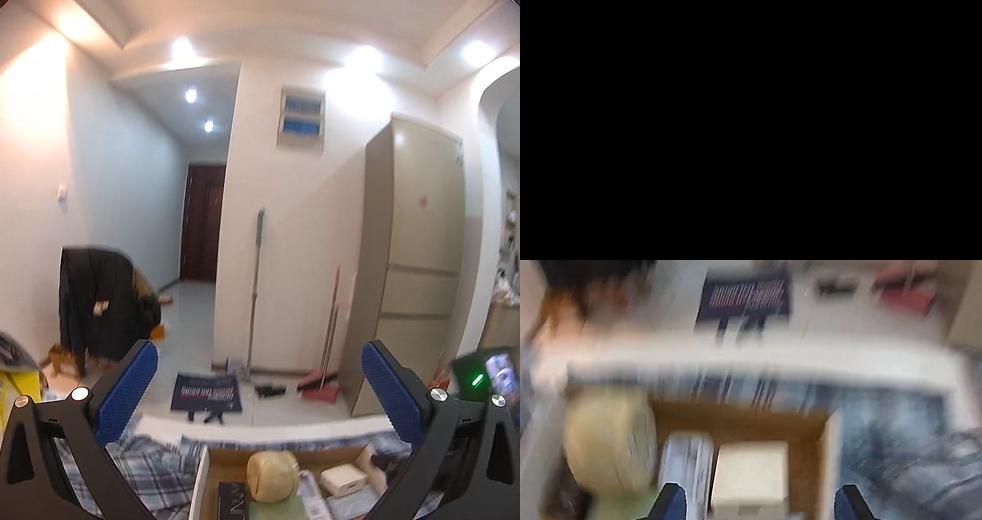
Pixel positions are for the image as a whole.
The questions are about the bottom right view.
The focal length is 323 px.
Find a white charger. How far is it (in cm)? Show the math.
Position in the image: (751, 479)
Edge pixels: (712, 481), (788, 480)
Size in pixels = √((788 - 712)² + (481 - 480)²) = 76 px
Physical size ≈ 4.7 cm
Distance from the camera = focal length · physical size / size in pixels = 323 · 4.7 / 76 = 20.0 cm
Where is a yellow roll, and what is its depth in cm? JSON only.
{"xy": [612, 445], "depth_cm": 18.4}
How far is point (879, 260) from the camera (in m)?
1.400
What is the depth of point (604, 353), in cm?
33.4
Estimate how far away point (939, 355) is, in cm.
27.8
